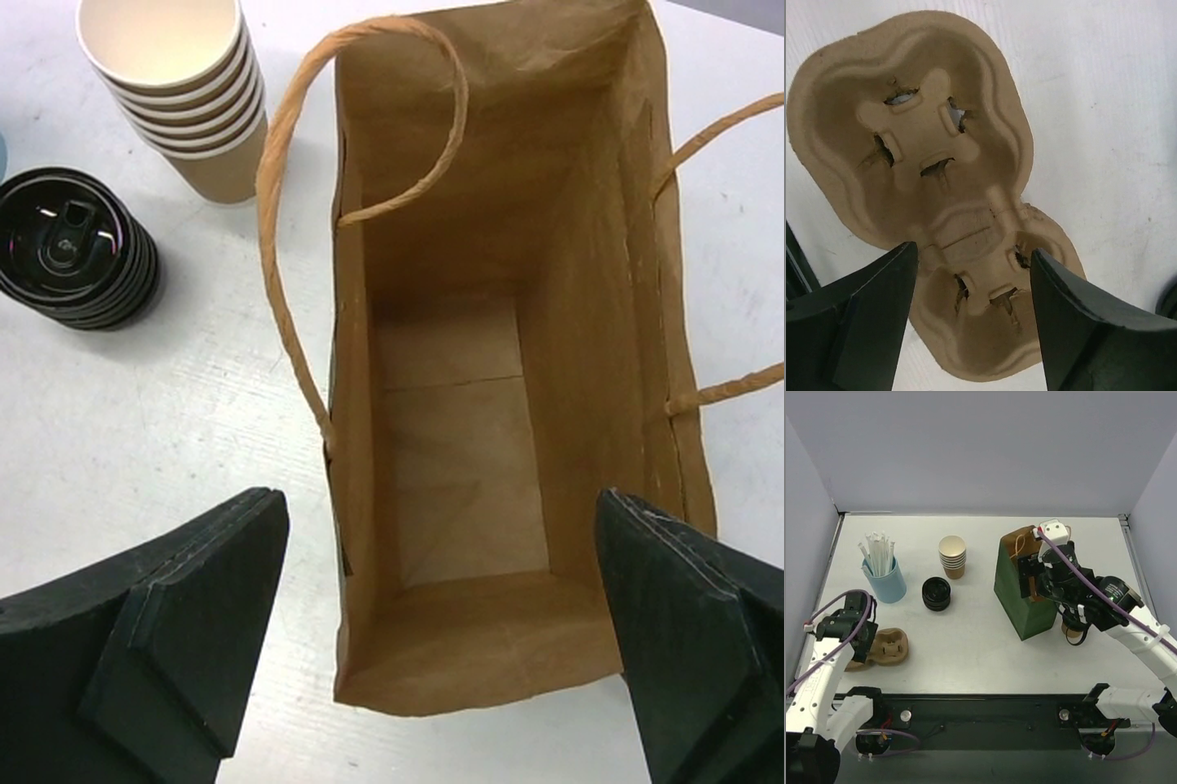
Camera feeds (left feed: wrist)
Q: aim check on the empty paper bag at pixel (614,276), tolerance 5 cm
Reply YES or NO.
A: NO
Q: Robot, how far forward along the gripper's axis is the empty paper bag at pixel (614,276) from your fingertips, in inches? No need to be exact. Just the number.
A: 5
